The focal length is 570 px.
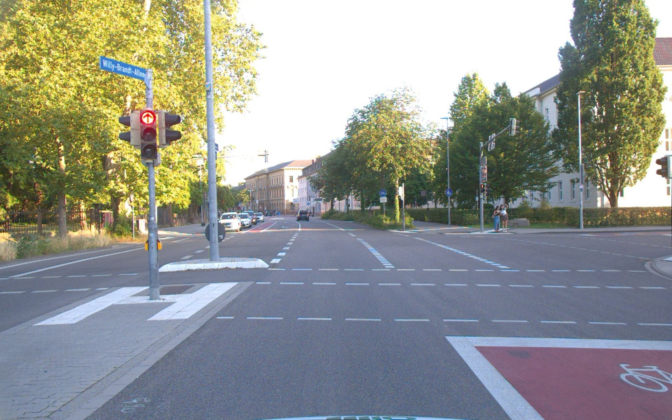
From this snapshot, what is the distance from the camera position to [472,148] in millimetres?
47726

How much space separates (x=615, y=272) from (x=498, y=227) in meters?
22.9

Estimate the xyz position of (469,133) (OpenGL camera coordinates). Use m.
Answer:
(11.10, 6.06, -49.02)

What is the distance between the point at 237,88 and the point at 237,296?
32269mm

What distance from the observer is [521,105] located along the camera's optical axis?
46015 millimetres

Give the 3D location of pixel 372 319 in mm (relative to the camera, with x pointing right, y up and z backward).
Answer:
(439, -1528, -8044)

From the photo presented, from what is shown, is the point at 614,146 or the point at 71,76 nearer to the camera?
the point at 71,76

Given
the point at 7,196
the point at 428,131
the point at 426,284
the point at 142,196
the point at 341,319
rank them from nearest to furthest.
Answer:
1. the point at 341,319
2. the point at 426,284
3. the point at 142,196
4. the point at 428,131
5. the point at 7,196

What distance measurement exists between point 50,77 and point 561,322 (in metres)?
24.1

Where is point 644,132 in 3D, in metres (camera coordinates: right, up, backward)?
(22.17, 5.17, -41.38)

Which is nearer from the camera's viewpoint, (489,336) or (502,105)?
(489,336)

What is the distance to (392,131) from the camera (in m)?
41.2

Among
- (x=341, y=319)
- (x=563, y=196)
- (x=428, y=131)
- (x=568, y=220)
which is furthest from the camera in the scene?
(x=563, y=196)

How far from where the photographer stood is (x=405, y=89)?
43567 mm

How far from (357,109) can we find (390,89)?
7479 mm

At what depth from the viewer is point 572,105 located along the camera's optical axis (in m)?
41.8

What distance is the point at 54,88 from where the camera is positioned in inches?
958

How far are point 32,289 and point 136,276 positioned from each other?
2.61m

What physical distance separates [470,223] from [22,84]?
32.2 meters

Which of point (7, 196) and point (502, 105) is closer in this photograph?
point (502, 105)

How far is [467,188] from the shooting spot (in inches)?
1849

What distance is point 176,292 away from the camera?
427 inches

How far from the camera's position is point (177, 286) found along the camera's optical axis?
11.9m
